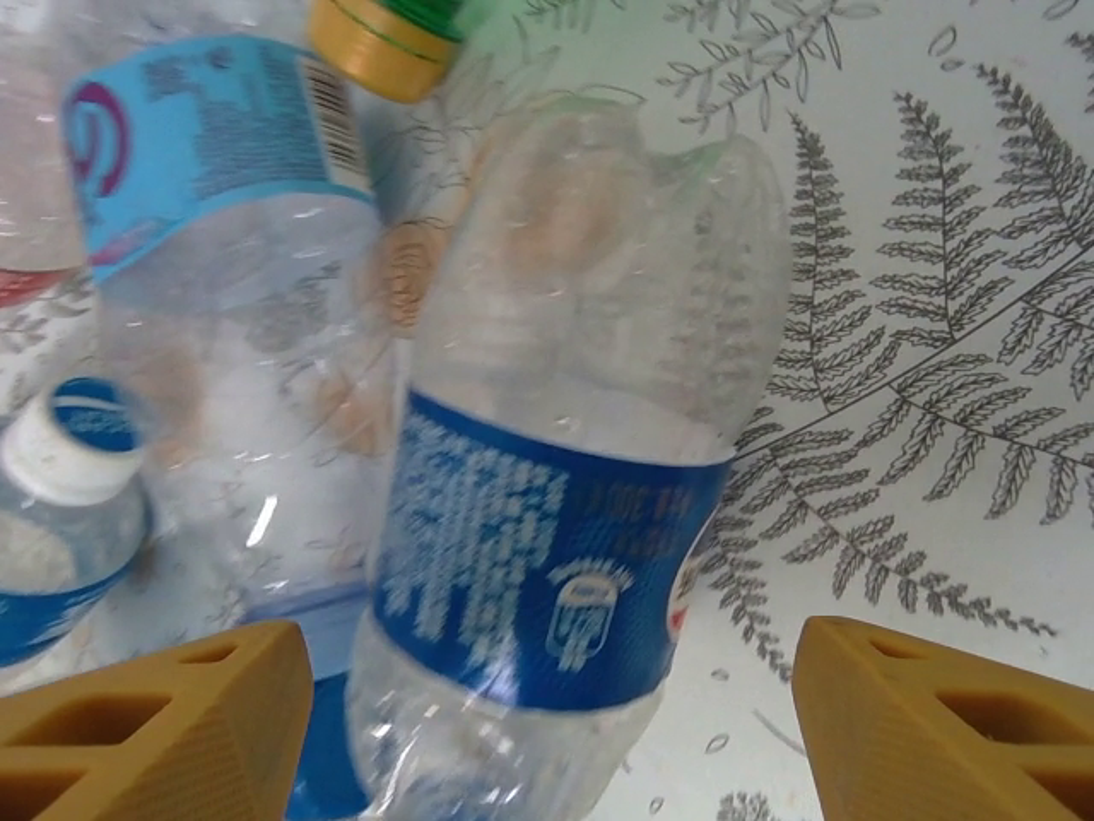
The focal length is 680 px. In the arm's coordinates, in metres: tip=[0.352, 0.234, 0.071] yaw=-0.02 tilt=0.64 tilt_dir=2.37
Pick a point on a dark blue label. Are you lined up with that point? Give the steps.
Dark blue label: at (554, 513)
Going straight down, the gripper lands at: (566, 645)
Gap right in the picture ≈ 0.000 m
Gap up in the picture ≈ 0.020 m
Picture right, in the arm's axes = (cos(yaw), sin(yaw)) = (cos(-0.02), sin(-0.02)) = (1.000, -0.020)
Picture up, in the arm's axes = (-sin(yaw), cos(yaw)) = (0.020, 1.000)
Move = gap right × picture right + gap up × picture up = 0.000 × (1.000, -0.020) + 0.020 × (0.020, 1.000) = (0.000, 0.020) m
New position = tip + move = (0.352, 0.234) + (0.000, 0.020) = (0.352, 0.254) m
Distance to move = √(0.000² + 0.020²) = 0.02000 m
Lined up (within 0.02 m)? 0.02000 ≥ 0.02, so no
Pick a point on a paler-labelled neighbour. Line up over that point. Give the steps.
Paler-labelled neighbour: at (223, 259)
Going straight down, the gripper lands at: (566, 645)
Gap right in the picture ≈ -0.088 m
Gap up in the picture ≈ 0.065 m
Picture right, in the arm's axes = (cos(yaw), sin(yaw)) = (cos(-0.02), sin(-0.02)) = (1.000, -0.020)
Picture up, in the arm's axes = (-sin(yaw), cos(yaw)) = (0.020, 1.000)
Move = gap right × picture right + gap up × picture up = -0.088 × (1.000, -0.020) + 0.065 × (0.020, 1.000) = (-0.087, 0.067) m
New position = tip + move = (0.352, 0.234) + (-0.087, 0.067) = (0.265, 0.301) m
Distance to move = √((-0.087)² + 0.067²) = 0.110 m
Lined up already (within 0.02 m)? 0.110 ≥ 0.02, so no
